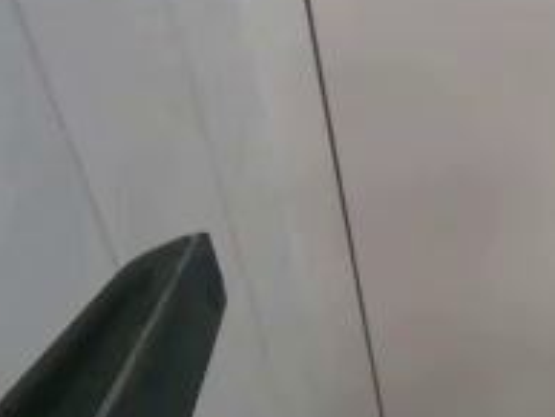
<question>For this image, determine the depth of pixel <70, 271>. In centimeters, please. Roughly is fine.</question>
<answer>Maybe 28 centimeters.</answer>
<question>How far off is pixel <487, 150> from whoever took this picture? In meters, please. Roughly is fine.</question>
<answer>About 0.50 meters.</answer>
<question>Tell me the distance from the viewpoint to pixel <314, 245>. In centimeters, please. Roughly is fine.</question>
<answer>57 centimeters.</answer>
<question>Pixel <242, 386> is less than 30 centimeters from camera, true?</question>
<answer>No</answer>
